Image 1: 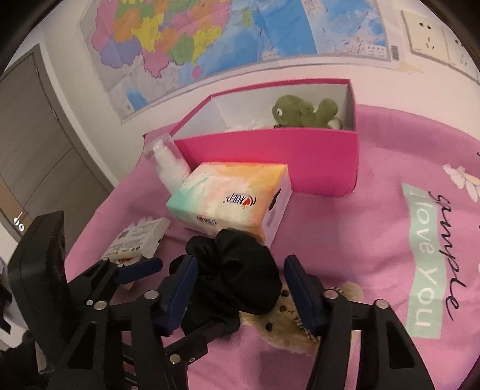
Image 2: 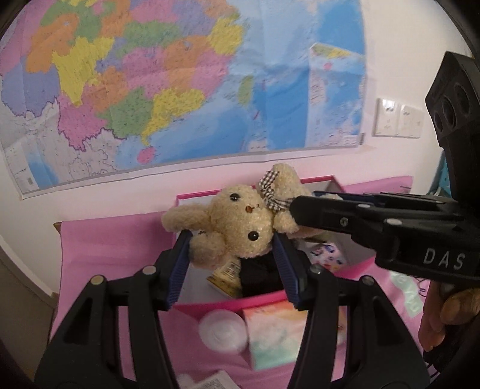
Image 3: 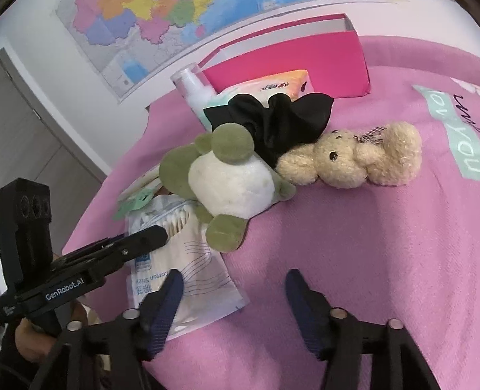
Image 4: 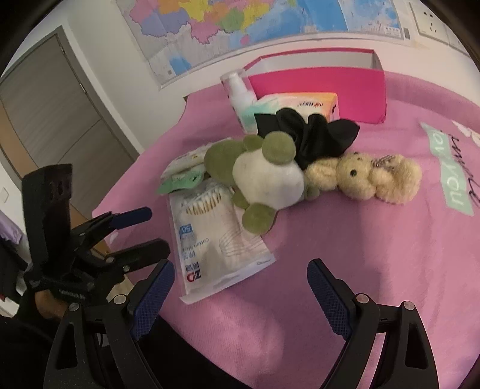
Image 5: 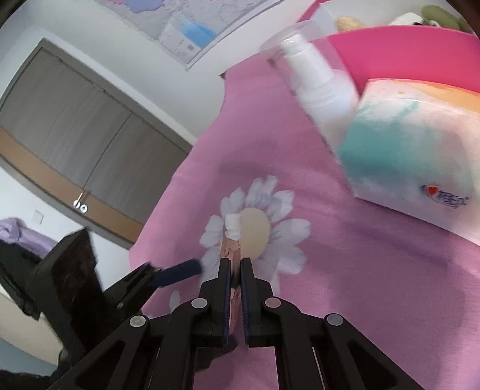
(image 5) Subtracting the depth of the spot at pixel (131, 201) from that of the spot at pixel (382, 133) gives -1161 mm.
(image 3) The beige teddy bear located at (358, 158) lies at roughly 115 mm from the camera.
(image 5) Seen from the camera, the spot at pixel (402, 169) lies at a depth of 73 mm.
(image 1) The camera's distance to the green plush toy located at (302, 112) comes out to 241 mm.
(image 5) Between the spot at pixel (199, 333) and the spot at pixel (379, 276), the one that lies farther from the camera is the spot at pixel (379, 276).
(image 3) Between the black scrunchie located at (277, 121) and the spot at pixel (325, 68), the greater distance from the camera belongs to the spot at pixel (325, 68).
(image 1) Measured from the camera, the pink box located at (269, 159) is 203 mm away.
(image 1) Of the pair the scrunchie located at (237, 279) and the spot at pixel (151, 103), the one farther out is the spot at pixel (151, 103).
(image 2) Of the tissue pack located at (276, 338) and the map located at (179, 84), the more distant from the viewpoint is the map.
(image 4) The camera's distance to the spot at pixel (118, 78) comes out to 704 mm.
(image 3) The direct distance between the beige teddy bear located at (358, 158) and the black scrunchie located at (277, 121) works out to 65 mm.
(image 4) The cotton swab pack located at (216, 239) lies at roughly 171 mm from the camera.
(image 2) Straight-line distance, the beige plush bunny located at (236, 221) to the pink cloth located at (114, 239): 348 mm.
